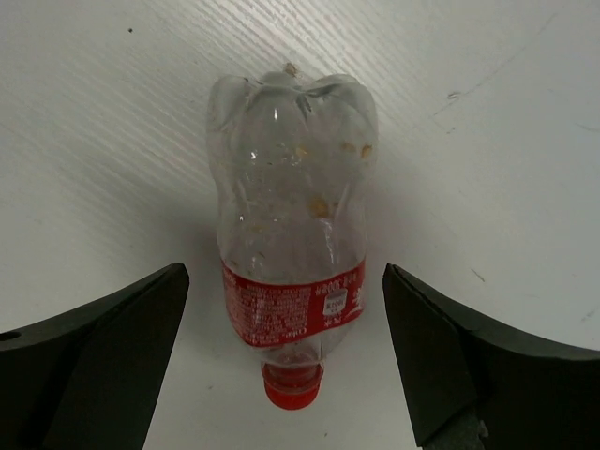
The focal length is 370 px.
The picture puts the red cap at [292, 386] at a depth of 18.3 centimetres.
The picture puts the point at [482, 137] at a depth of 16.9 centimetres.
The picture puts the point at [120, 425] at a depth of 9.6 centimetres.
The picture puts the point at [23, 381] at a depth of 6.2 centimetres.
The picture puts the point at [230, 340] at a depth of 20.6 centimetres.
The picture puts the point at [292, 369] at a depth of 17.6 centimetres.
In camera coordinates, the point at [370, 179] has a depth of 16.8 centimetres.
